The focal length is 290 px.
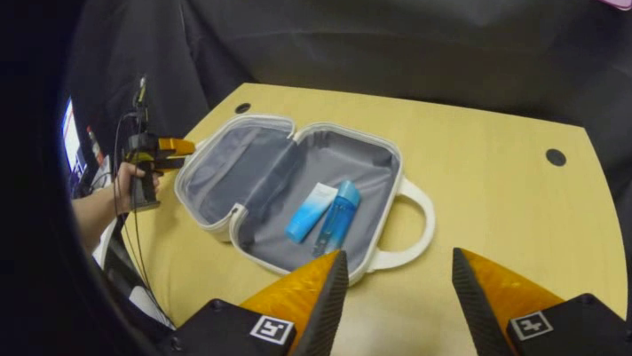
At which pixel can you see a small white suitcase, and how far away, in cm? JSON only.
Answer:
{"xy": [228, 230], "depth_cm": 44.7}

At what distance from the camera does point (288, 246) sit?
455 mm

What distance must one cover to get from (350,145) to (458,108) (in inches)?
12.18

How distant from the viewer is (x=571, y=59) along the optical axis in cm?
34.1

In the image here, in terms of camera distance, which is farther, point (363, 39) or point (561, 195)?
point (363, 39)

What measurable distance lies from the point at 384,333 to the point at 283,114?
0.61 metres

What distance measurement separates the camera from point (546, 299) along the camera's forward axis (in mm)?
74

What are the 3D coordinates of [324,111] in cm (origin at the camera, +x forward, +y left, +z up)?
(69.1, -1.8, 19.0)

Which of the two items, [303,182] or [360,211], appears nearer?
[360,211]

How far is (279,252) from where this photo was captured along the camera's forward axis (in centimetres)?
44.8

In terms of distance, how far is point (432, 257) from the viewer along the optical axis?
0.39 m

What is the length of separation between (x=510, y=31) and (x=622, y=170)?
67.5 centimetres

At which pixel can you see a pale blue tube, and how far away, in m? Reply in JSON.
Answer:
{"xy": [310, 212], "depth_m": 0.476}

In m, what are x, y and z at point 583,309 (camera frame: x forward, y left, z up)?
(0.051, -0.081, -0.060)

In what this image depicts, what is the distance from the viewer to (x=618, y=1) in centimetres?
16.4

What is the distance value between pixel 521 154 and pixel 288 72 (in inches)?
27.38

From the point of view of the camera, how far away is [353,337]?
33.8 centimetres

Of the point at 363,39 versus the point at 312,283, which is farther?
the point at 363,39

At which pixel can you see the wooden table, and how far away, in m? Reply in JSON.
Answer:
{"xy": [504, 205], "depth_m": 0.400}

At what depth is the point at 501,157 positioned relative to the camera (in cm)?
46.6
